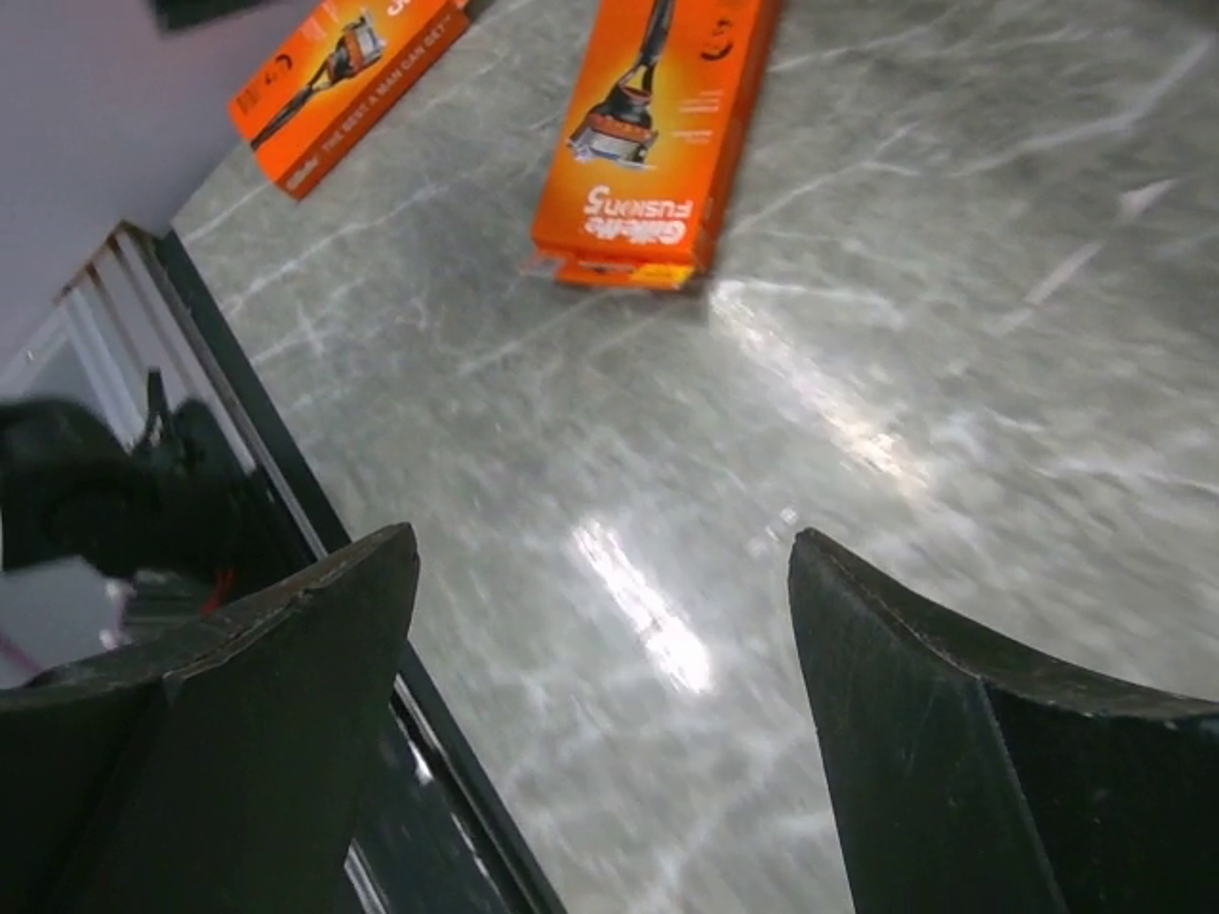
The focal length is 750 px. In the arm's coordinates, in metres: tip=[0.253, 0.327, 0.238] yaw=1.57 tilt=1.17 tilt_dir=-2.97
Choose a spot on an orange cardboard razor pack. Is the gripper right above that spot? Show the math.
Orange cardboard razor pack: pixel (633, 204)
Spot straight below the gripper: (799, 609)
Offset right in the image: about -0.071 m
Offset up in the image: about 0.213 m
Image right, in the arm's axes = (cos(yaw), sin(yaw)) = (cos(1.57), sin(1.57)) = (0.001, 1.000)
Image up, in the arm's axes = (-sin(yaw), cos(yaw)) = (-1.000, 0.001)
Move = offset right * image right + offset up * image up = -0.071 * (0.001, 1.000) + 0.213 * (-1.000, 0.001) = (-0.213, -0.071) m
Target = tip + move = (0.253, 0.327) + (-0.213, -0.071) = (0.040, 0.256) m
Length of the move = sqrt((-0.213)^2 + (-0.071)^2) = 0.225 m
Lined up (within 0.02 m)? 0.225 >= 0.02, so no
